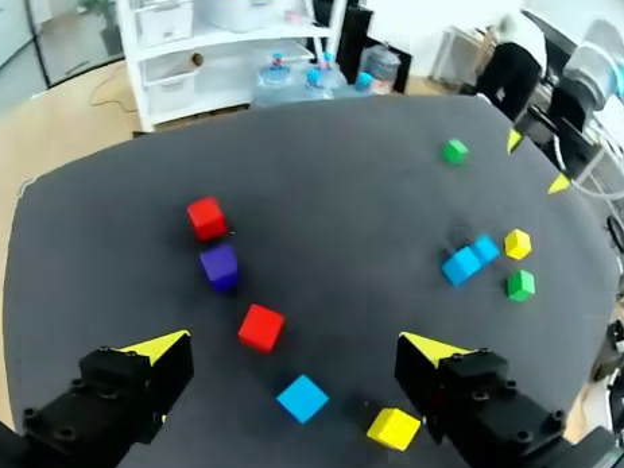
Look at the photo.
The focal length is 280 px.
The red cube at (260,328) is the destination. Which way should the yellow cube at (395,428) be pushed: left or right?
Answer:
left
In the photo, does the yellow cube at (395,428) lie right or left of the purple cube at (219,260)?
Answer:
right
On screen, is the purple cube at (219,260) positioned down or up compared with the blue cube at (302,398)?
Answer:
up
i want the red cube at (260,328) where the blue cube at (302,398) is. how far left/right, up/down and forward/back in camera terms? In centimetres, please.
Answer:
right by 3.4 centimeters; down by 5.1 centimeters; back by 2.9 centimeters
